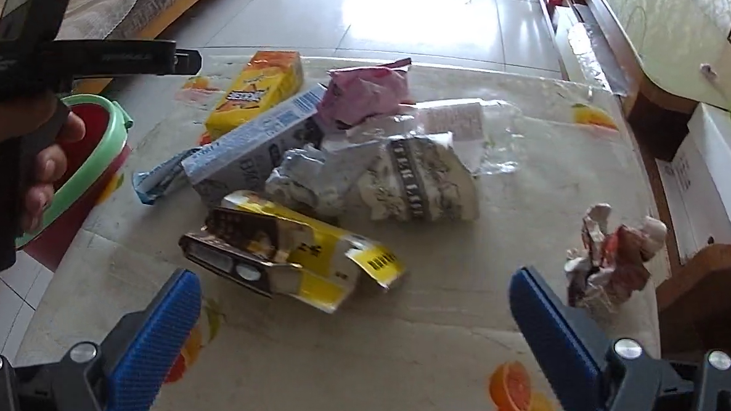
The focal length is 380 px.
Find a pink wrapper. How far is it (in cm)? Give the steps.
Location: (360, 92)
Opposite edges: (360, 67), (368, 117)
Span in the image = √((368 − 360)² + (117 − 67)²) = 51 px
Physical span ≈ 4.4 cm
Distance from the camera = focal length × physical span ÷ span in the image = 380 × 4.4 ÷ 51 = 32.8 cm
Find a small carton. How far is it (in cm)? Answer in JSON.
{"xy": [271, 78], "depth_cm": 38.7}
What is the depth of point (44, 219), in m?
0.286
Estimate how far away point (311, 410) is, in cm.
20.4
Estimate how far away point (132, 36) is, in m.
1.163
